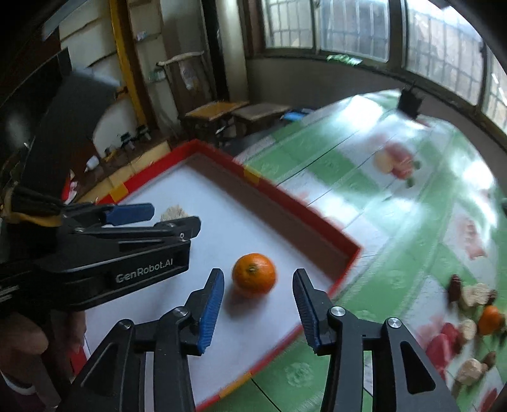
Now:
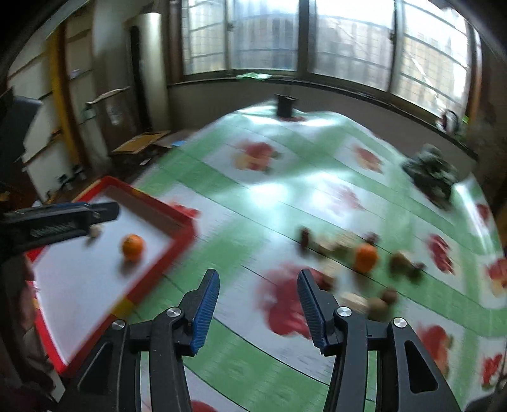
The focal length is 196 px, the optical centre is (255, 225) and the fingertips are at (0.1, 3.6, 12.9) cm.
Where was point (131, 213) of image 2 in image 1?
[234, 202]
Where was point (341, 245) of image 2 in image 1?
[476, 301]
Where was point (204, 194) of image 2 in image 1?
[342, 196]
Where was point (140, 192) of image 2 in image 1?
[256, 175]
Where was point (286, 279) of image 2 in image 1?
[435, 337]
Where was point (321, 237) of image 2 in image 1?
[466, 291]
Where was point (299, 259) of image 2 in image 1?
[446, 314]
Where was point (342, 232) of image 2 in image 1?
[476, 285]
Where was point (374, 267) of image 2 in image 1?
[492, 330]
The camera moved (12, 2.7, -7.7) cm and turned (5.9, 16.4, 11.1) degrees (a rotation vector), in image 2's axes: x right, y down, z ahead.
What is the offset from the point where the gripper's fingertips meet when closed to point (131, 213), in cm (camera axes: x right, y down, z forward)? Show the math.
Same point in image 1: (234, 202)
Lens distortion: too large to triangulate
Estimated depth ≈ 27.2 cm
Right of the camera ≈ -20.0 cm
Down from the camera ≈ -1.9 cm
From the fingertips = (right, down, depth) - fingertips = (-20.0, -1.9, 27.2) - (0.1, 3.6, 12.9) = (-20.1, -5.5, 14.3) cm
Between the fingers? no
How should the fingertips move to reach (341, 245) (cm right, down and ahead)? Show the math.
Same point in image 1: (476, 301)
Lens distortion: too large to triangulate
Estimated depth ≈ 22.8 cm
Right of the camera ≈ 10.9 cm
Down from the camera ≈ 2.5 cm
From the fingertips = (right, down, depth) - fingertips = (10.9, 2.5, 22.8) - (0.1, 3.6, 12.9) = (10.8, -1.1, 9.9) cm
Between the fingers? no
